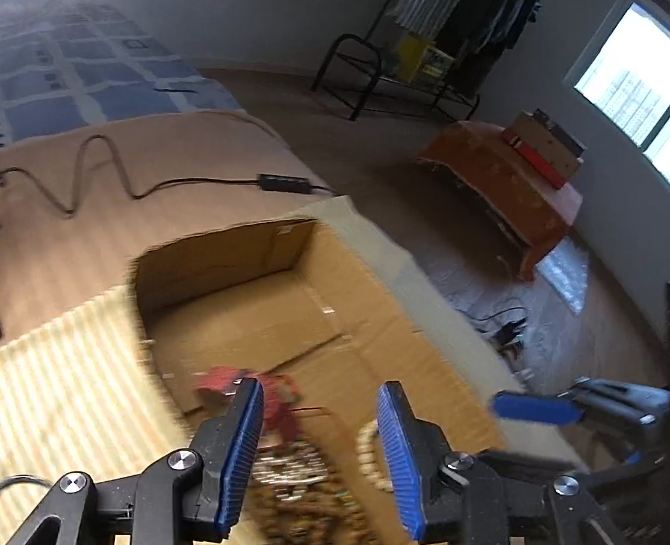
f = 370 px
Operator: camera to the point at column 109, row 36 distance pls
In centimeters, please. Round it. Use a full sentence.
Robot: Along the camera's viewing axis, the point at column 109, row 36 is 66 centimeters out.
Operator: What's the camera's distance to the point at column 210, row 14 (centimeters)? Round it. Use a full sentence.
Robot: The camera sees the point at column 210, row 14 at a depth of 129 centimeters.
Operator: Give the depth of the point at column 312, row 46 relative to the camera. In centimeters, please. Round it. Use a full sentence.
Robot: From the lens, the point at column 312, row 46 is about 183 centimeters away.
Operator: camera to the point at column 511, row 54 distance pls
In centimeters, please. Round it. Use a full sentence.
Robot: In this image, the depth of the point at column 511, row 54 is roughly 258 centimeters.
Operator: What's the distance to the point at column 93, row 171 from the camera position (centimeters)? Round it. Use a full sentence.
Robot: The point at column 93, row 171 appears at a camera distance of 32 centimeters.
